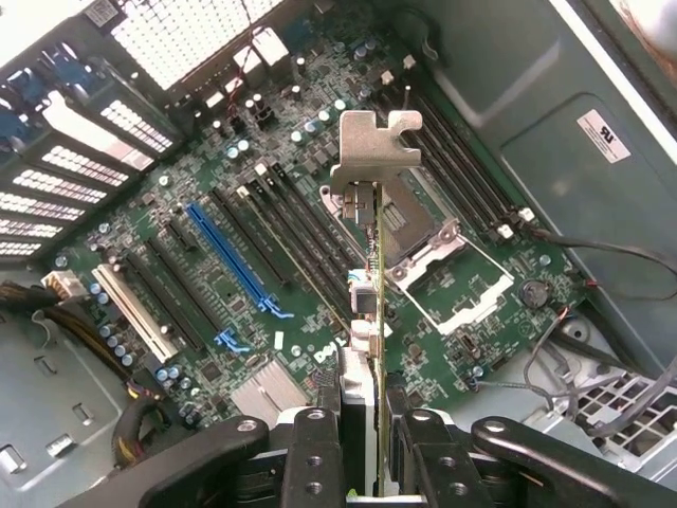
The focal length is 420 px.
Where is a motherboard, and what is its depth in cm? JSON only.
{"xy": [219, 272], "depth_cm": 31.8}
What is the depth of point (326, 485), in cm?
7.5
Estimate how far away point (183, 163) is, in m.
0.320
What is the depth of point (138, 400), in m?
0.262
